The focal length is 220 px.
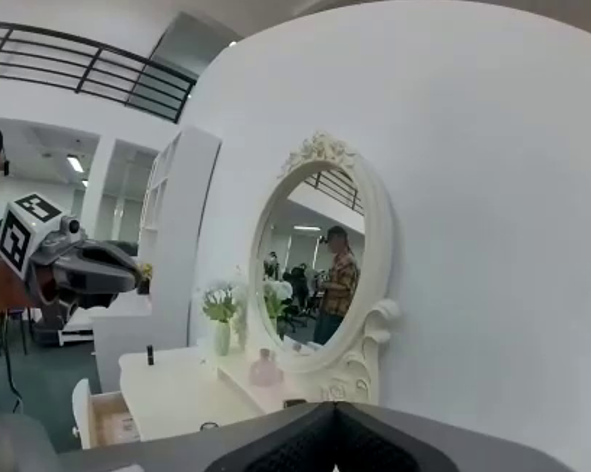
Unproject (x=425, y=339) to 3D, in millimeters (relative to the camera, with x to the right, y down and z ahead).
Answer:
(267, 208, 365)

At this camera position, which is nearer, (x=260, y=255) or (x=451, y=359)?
(x=451, y=359)

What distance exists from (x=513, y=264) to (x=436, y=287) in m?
0.16

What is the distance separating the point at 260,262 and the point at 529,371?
2.736 feet

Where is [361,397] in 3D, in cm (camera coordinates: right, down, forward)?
(13.9, 36.0, 38.7)

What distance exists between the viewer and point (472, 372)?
27.8cm

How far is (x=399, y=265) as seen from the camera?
0.45 meters

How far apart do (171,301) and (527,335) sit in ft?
5.29

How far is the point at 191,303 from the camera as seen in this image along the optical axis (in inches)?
52.89

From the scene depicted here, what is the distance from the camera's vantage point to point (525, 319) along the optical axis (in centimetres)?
24.2

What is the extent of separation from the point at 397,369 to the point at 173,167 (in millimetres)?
1481

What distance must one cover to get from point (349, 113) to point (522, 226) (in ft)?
1.89

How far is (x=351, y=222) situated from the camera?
21.79 inches

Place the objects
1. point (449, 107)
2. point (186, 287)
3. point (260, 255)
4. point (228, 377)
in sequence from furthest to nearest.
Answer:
point (186, 287)
point (260, 255)
point (228, 377)
point (449, 107)

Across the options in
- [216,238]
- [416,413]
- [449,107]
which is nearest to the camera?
[416,413]

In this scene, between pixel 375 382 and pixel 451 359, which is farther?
pixel 375 382

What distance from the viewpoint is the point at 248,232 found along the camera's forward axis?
3.002ft

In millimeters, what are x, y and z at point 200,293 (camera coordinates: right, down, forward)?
(-313, 173, 686)

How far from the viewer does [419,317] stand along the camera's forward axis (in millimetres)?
387

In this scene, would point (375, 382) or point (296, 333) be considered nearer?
point (375, 382)

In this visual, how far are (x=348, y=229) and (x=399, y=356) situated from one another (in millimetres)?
338

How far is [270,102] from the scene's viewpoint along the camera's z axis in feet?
3.56

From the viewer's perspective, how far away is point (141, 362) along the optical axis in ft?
2.24
